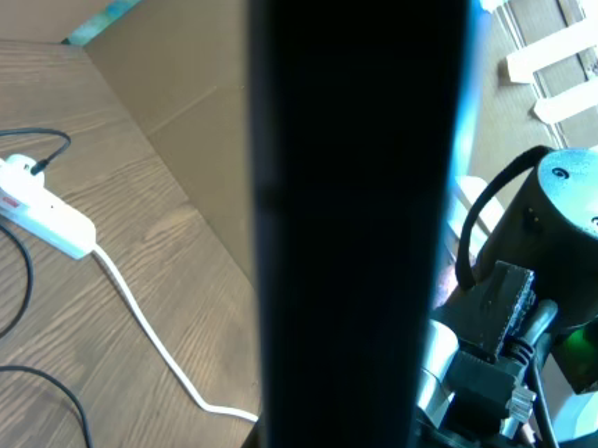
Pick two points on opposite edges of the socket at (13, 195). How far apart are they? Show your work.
Real size: about 6.1 cm
Edges: (3, 214), (28, 171)
Size in the image = sqrt((28 - 3)^2 + (214 - 171)^2) = 50 px
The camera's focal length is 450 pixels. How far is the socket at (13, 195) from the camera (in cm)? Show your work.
Distance = focal length * real size / size in the image = 450 * 6.1 / 50 = 54.9 cm
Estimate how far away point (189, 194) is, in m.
1.018
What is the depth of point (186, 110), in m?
0.951
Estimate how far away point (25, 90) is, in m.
0.693
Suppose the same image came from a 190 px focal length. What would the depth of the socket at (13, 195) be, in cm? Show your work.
Distance = focal length * real size / size in the image = 190 * 6.1 / 50 = 23.2 cm
